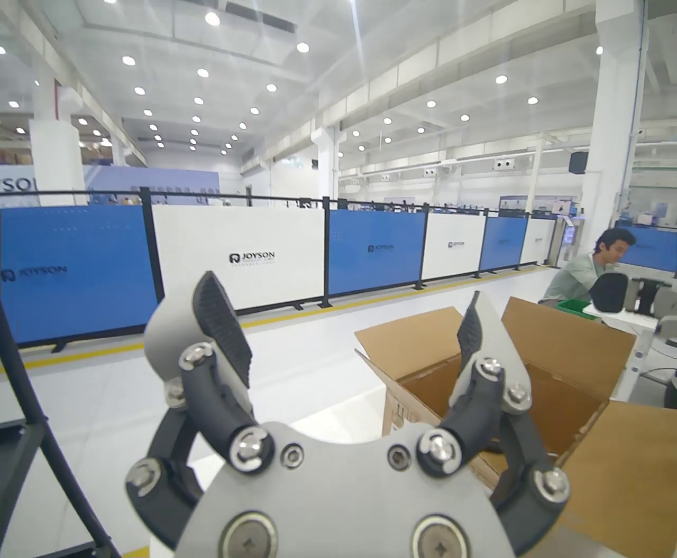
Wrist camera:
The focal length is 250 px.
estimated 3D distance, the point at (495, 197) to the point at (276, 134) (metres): 6.40
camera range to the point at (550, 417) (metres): 0.46
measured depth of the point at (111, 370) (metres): 1.58
